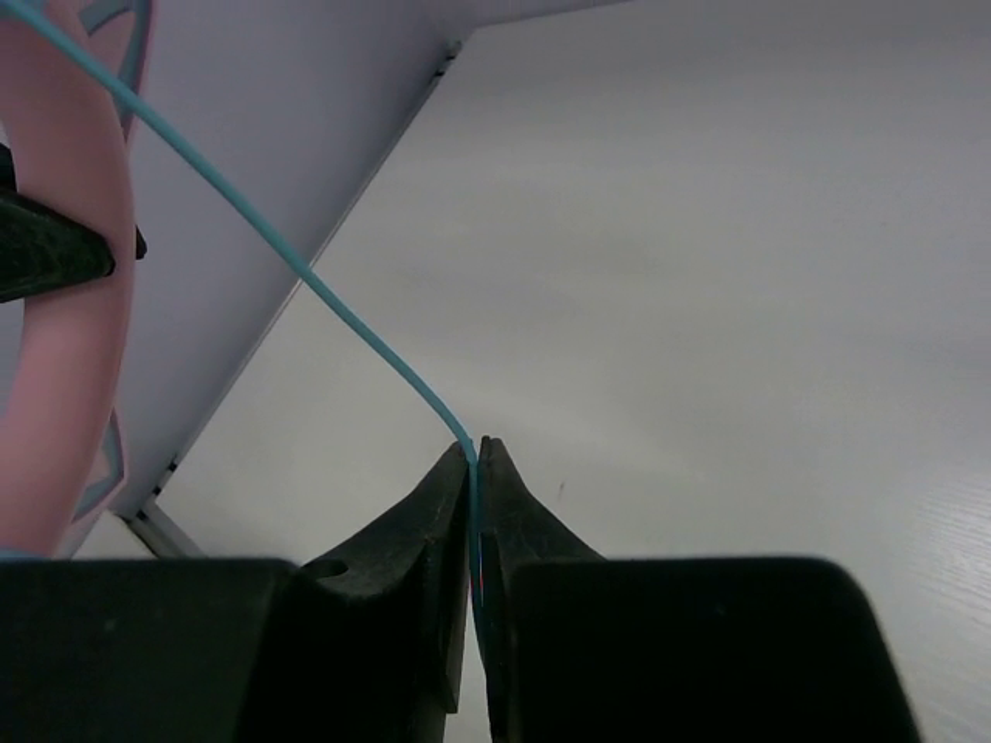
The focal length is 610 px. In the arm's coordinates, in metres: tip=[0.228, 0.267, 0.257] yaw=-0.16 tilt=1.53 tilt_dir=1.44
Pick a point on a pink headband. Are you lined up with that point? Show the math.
Pink headband: at (59, 116)
Spot straight below the gripper: (717, 653)
Gap right in the picture ≈ -0.078 m
Gap up in the picture ≈ 0.081 m
Picture right, in the arm's axes = (cos(yaw), sin(yaw)) = (cos(-0.16), sin(-0.16)) = (0.987, -0.159)
Picture up, in the arm's axes = (-sin(yaw), cos(yaw)) = (0.159, 0.987)
Move = gap right × picture right + gap up × picture up = -0.078 × (0.987, -0.159) + 0.081 × (0.159, 0.987) = (-0.064, 0.092) m
New position = tip + move = (0.228, 0.267) + (-0.064, 0.092) = (0.164, 0.359) m
Length of the move = √((-0.064)² + 0.092²) = 0.112 m
Lined up (within 0.02 m)? 0.112 ≥ 0.02, so no
